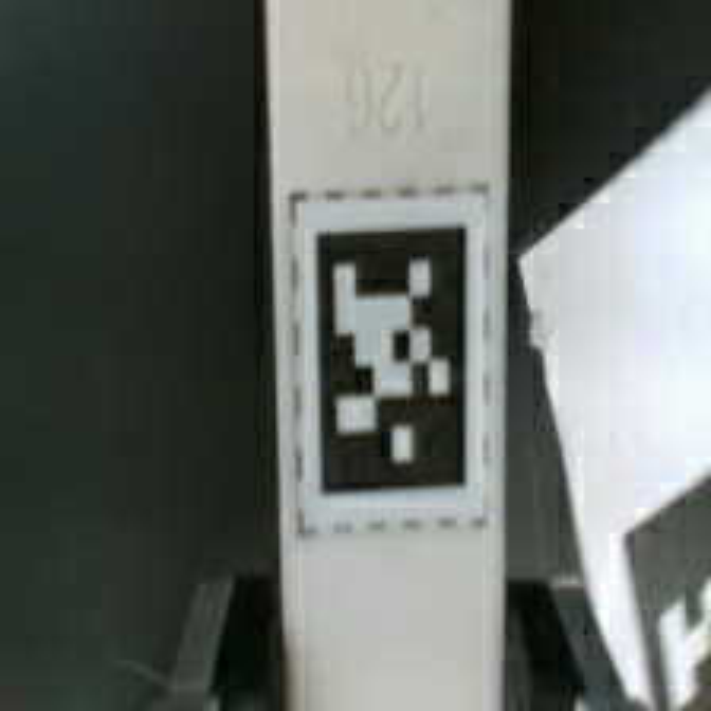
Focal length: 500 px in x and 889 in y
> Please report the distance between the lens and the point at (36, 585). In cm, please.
Roughly 13.9 cm.
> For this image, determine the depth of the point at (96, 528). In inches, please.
Looks like 5.4 in.
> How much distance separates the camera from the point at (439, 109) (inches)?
Roughly 2.6 in.
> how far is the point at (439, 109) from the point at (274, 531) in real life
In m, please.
Best guess: 0.089 m.
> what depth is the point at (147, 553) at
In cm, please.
It's roughly 13.7 cm from the lens.
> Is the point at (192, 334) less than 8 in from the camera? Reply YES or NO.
YES
